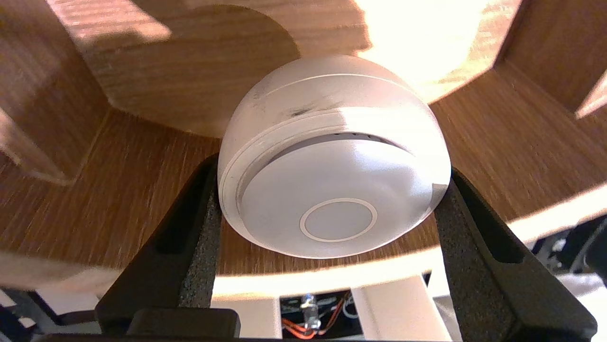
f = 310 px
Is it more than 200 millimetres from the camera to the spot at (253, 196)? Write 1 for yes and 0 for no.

0

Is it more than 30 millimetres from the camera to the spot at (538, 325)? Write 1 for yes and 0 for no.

1

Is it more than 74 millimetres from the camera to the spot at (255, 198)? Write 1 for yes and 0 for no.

1

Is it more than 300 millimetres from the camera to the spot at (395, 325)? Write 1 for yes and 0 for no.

0

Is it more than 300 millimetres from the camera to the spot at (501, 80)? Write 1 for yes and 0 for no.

0

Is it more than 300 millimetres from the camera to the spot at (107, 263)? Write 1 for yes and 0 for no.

0

